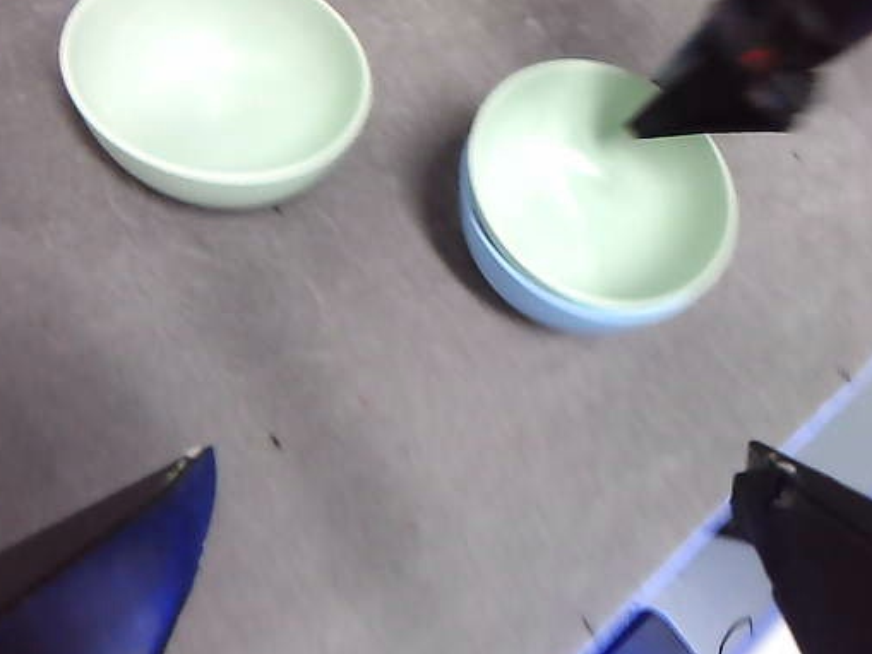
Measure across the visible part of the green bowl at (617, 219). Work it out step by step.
True size ~ 14.5 cm
Opposite edges: (494, 91), (706, 290)
Size in pixels = sqrt((706 - 494)**2 + (290 - 91)**2) = 291 px
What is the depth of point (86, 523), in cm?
8.4
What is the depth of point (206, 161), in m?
0.400
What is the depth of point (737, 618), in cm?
9.0
